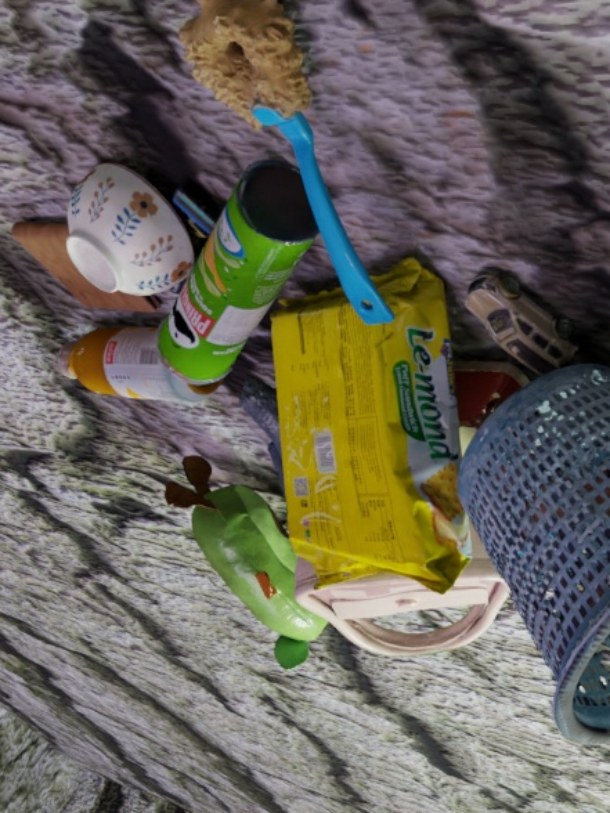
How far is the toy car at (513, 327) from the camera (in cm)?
91.6
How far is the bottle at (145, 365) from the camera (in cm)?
119.8
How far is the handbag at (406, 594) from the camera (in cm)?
118.0
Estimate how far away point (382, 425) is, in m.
0.941
